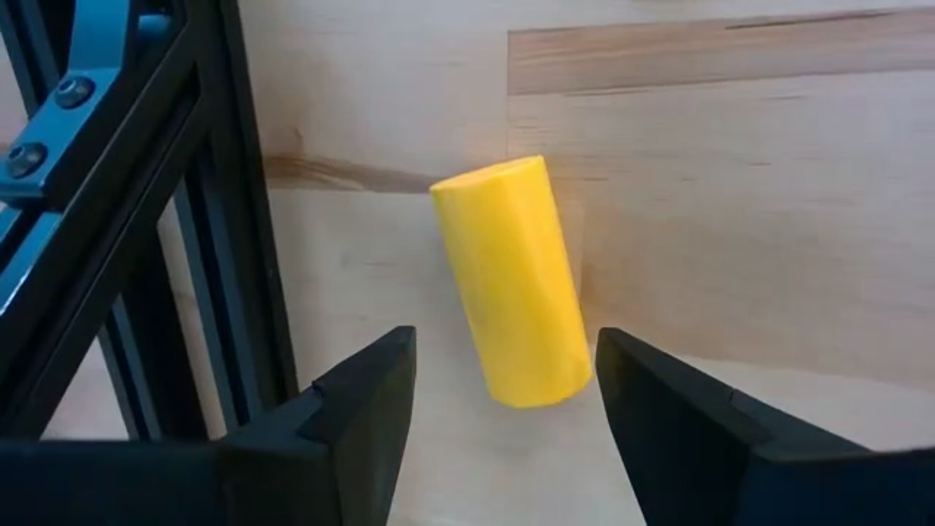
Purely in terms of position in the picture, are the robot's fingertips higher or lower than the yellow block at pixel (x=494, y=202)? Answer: lower
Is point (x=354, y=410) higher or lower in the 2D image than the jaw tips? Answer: lower
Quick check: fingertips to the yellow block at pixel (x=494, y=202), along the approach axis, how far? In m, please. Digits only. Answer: 0.013
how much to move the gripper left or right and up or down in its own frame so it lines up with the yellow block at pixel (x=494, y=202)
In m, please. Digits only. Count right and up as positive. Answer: (-0.005, 0.032)
